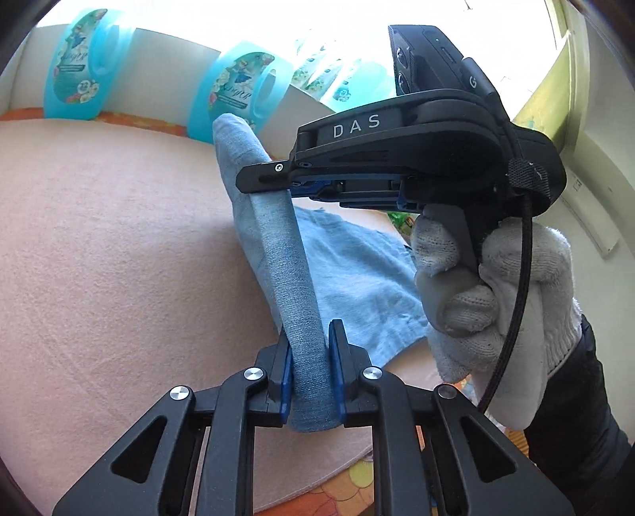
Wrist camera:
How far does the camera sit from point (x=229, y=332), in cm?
17.3 cm.
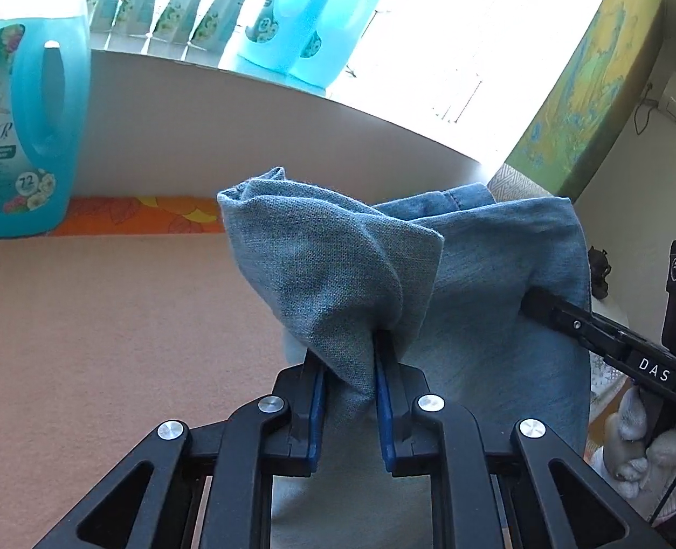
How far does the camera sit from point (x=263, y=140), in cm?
39.3 cm.
